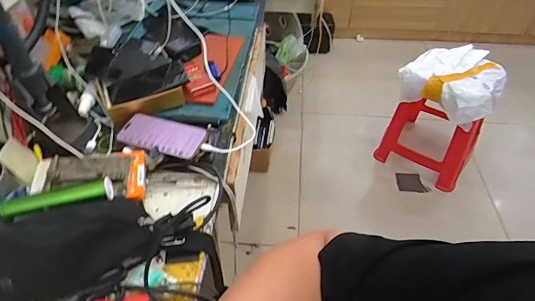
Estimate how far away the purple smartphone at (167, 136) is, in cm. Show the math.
Edge pixels: (123, 126), (201, 145)
Actual size parallel to the image plane ≈ 14.6 cm
Apparent size = sqrt((201 - 123)^2 + (145 - 126)^2) = 80 px
Focal length ≈ 370 px
Depth = focal length * actual size / apparent size = 370 * 14.6 / 80 = 67.5 cm
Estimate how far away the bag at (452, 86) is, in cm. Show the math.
Edge pixels: (398, 73), (506, 73)
Actual size parallel to the image plane ≈ 41.7 cm
Apparent size = 506 - 398 = 108 px
Depth = focal length * actual size / apparent size = 370 * 41.7 / 108 = 142.9 cm
